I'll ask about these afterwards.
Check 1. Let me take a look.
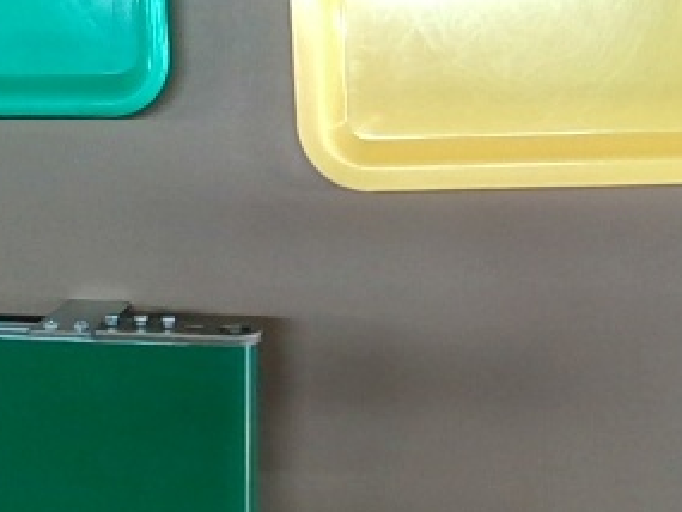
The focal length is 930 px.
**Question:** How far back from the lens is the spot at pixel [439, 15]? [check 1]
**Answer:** Estimated at 19.2 inches.

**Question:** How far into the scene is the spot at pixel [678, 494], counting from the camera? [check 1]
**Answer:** I'd estimate 20.9 inches.

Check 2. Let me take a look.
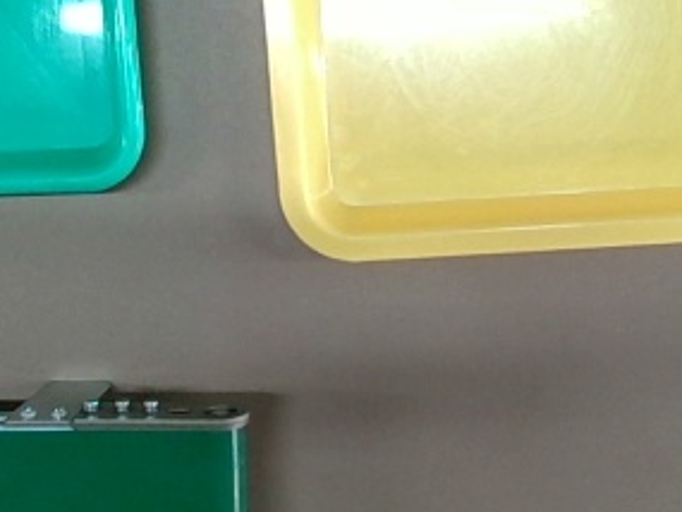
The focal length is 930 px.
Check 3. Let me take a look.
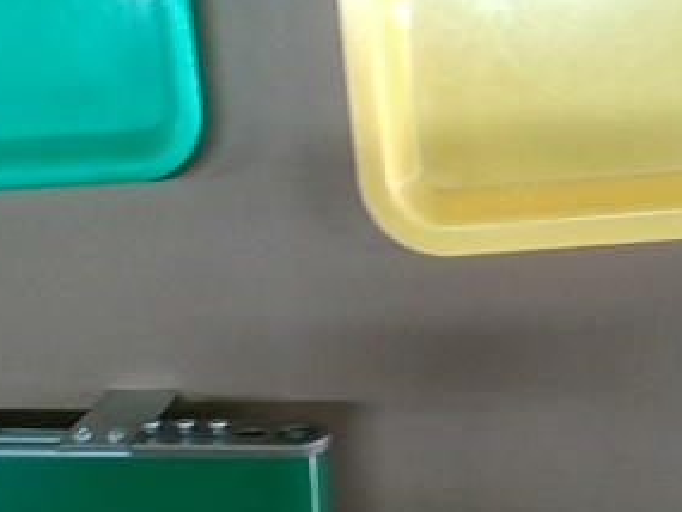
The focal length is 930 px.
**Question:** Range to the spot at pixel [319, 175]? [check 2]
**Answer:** It's roughly 18.7 inches from the lens.

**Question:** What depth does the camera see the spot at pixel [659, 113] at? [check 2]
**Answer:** Looks like 18.4 inches.

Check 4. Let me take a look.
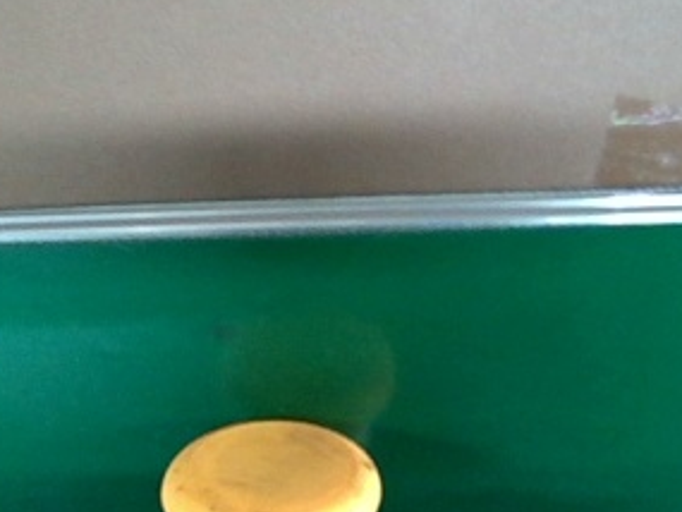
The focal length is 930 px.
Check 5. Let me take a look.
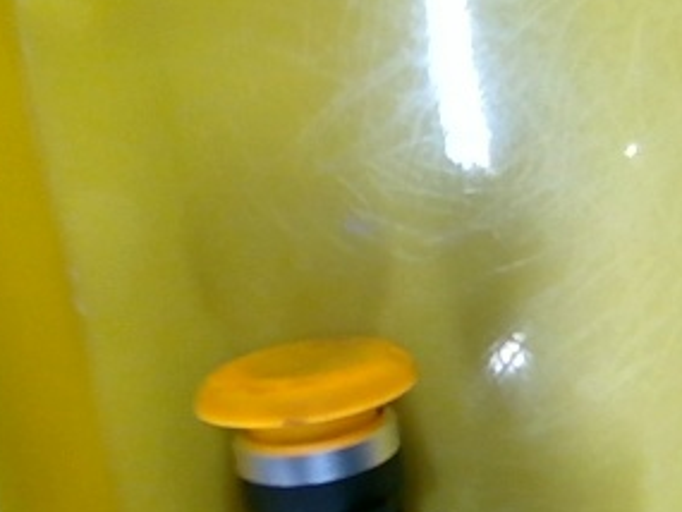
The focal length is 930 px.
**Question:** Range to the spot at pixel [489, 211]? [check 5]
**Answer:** The camera is 7.1 inches from the spot at pixel [489, 211].

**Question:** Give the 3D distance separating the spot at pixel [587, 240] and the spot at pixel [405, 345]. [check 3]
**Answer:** About 3.9 inches, straight-line.

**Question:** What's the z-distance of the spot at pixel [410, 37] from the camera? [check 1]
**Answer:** 19.4 inches or so.

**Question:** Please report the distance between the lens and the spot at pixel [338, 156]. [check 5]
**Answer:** Depth: 7.1 inches.

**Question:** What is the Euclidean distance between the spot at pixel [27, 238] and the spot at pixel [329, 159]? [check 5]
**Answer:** ~2.3 inches

